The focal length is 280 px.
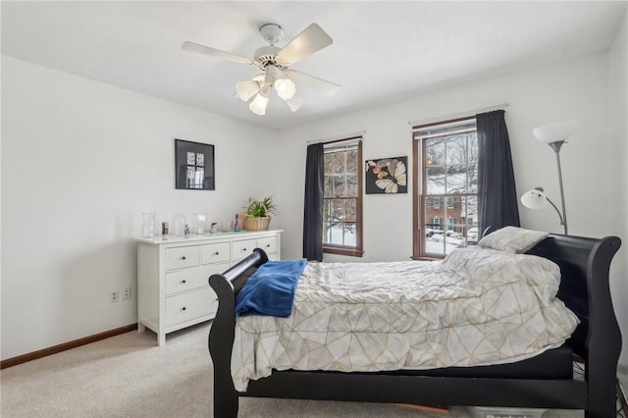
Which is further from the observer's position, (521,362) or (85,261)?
(85,261)

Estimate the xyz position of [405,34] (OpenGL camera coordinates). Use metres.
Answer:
(0.67, 1.27, -2.01)

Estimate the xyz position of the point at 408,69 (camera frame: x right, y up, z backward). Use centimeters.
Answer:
(87, 128, -252)

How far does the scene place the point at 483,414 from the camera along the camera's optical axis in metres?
1.54

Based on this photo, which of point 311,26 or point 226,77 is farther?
point 226,77

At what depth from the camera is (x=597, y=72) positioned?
2.25 metres

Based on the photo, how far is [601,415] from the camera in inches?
54.8

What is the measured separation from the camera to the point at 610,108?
2148 mm

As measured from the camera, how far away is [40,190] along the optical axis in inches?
96.1

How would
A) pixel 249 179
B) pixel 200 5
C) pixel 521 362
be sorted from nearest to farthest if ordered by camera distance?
pixel 521 362 < pixel 200 5 < pixel 249 179

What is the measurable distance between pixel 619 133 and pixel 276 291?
264 cm

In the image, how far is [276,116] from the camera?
387 cm

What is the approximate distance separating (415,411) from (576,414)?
99 cm

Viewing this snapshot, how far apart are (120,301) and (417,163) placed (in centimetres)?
360

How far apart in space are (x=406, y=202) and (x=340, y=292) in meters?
1.91

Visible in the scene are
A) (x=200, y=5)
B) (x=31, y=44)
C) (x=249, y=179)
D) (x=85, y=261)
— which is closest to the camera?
(x=200, y=5)

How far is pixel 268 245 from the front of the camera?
3707 mm

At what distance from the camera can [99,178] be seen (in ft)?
9.07

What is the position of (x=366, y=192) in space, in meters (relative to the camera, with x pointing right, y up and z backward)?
(0.68, 0.21, -3.59)

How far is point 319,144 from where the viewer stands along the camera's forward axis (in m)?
3.94

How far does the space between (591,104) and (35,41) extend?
441 centimetres

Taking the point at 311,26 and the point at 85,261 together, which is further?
the point at 85,261

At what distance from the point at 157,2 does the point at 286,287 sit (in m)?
1.93
